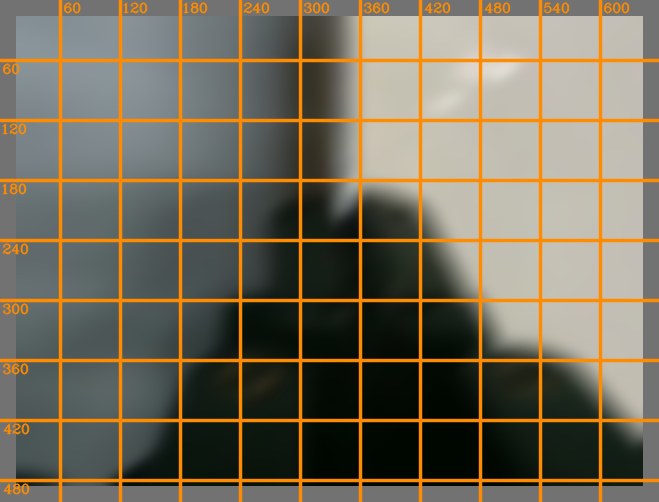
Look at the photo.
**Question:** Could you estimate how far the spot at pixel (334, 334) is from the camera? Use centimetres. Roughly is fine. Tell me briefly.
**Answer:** It's about 8 cm away.

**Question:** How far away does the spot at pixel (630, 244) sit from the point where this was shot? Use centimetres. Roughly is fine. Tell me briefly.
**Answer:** Estimated at 15 cm.

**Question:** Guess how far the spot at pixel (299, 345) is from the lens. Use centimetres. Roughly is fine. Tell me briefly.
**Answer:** About 8 cm from the camera.

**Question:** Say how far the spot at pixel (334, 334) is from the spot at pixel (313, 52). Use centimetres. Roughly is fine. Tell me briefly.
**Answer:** Close to 7 cm.

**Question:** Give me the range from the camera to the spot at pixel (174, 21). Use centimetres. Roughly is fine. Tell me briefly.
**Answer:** About 12 cm from the camera.

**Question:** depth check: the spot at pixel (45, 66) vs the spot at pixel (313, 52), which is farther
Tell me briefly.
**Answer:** The spot at pixel (313, 52) is the farther one.

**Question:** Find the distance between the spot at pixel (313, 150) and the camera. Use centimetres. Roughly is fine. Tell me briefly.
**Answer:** It's 13 cm away.

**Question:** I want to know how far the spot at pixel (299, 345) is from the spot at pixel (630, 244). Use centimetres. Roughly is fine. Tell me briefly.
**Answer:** Straight line: 10 cm.

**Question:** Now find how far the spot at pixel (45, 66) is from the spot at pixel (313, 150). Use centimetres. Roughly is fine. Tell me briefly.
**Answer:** It's about 4 cm.

